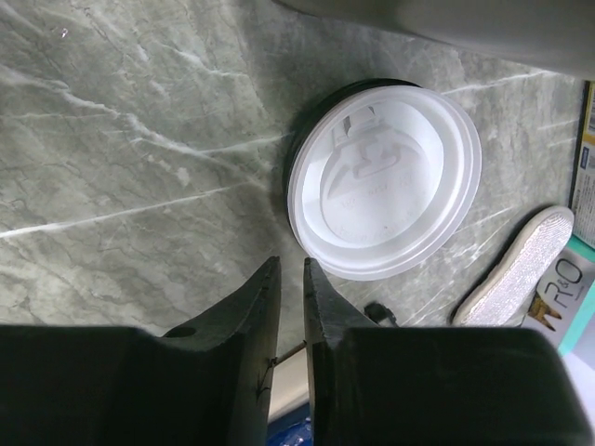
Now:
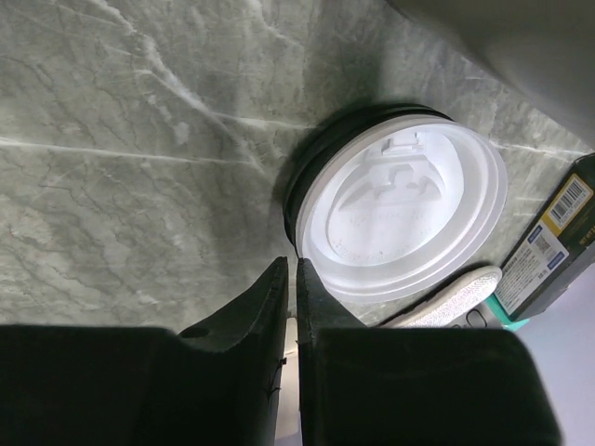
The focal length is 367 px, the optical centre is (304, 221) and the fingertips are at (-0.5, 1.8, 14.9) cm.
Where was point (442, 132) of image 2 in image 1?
[393, 98]
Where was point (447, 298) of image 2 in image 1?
[516, 254]
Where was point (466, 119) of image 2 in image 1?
[431, 75]
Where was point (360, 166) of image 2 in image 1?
[333, 153]
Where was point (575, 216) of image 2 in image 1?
out of view
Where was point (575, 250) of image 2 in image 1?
out of view
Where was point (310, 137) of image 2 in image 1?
[288, 144]
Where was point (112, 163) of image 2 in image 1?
[141, 217]
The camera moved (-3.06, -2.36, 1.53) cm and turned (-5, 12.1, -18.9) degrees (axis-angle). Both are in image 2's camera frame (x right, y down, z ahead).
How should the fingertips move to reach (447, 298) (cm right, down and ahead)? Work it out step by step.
Same point in image 1: (516, 254)
Lens distortion: small
Corrected for the turn = (516, 254) rotated by (5, -12.1, 18.9) degrees = (408, 269)
Parallax in x = 408 - 447 = -39 px
Pixels from centre = 408 - 304 = 104 px
Depth = (focal length * move right - pixels from centre * move ahead) / parallax = (367 * (-3.06) - 104 * 1.53) / (-39) = (-1123.02 - 159.12) / (-39) = -1282.14 / (-39) = 32.9 cm
Right of the camera: about 12.9 cm
Down from the camera: about 7.0 cm
Offset = (right, down, depth) - fingertips = (12.9, 7.0, 32.9) - (-0.5, 1.8, 14.9) = (13.4, 5.2, 18.0) cm
Between the fingers? no
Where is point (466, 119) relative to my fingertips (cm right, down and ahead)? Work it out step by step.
Same point in image 1: (431, 75)
Lens distortion: small
Corrected for the turn = (431, 75) rotated by (5, -12.1, 18.9) degrees = (397, 83)
Parallax in x = 397 - 466 = -69 px
Pixels from centre = 397 - 304 = 93 px
Depth = (focal length * move right - pixels from centre * move ahead) / parallax = (367 * (-3.06) - 93 * 1.53) / (-69) = (-1123.02 - 142.29) / (-69) = -1265.31 / (-69) = 18.3 cm
Right of the camera = (x - centre x) * depth / focal length = (466 - 304) * 18.3 / 367 = 8.1 cm
Down from the camera = (y - centre y) * depth / focal length = (119 - 221) * 18.3 / 367 = -5.1 cm
Offset = (right, down, depth) - fingertips = (8.1, -5.1, 18.3) - (-0.5, 1.8, 14.9) = (8.6, -6.9, 3.4) cm
Between the fingers? no
